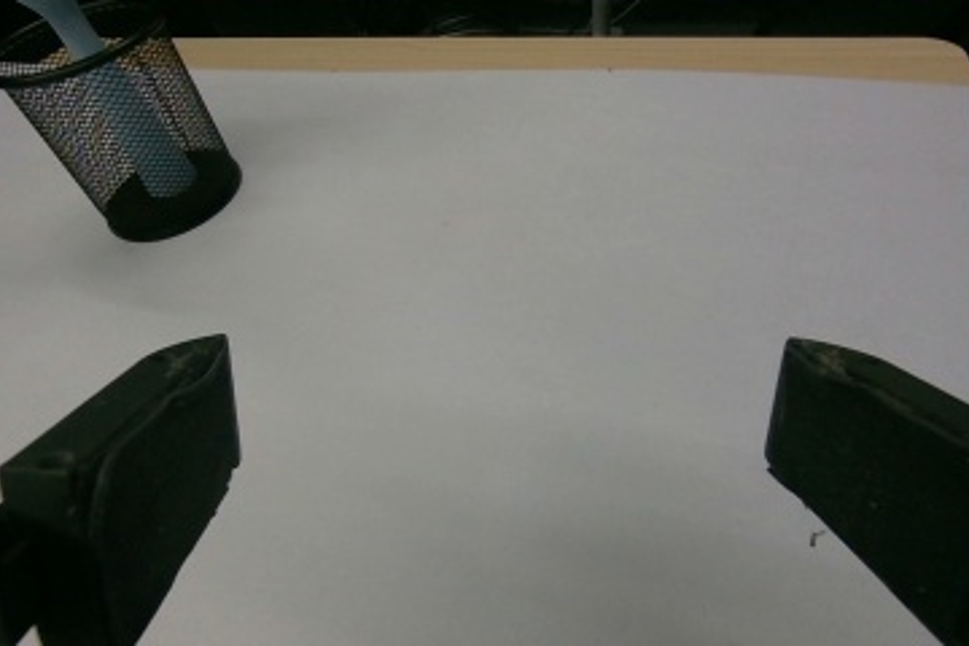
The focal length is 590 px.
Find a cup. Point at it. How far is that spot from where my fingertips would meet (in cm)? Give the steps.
Where the fingertips would meet: pixel (494, 356), depth ≈ 11.2 cm
Cup: pixel (114, 109), depth ≈ 27.5 cm
Ahead = object depth - fingertip depth = 27.5 - 11.2 = 16.3 cm
Right of the fingertips ≈ -16.7 cm
Down from the fingertips ≈ -10.7 cm
Distance = sqrt(ahead^2 + right^2 + down^2) = sqrt(16.3^2 + (-16.7)^2 + (-10.7)^2) = 25.7 cm
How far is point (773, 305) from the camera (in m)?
0.228
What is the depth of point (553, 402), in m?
0.217
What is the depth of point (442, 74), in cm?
39.4
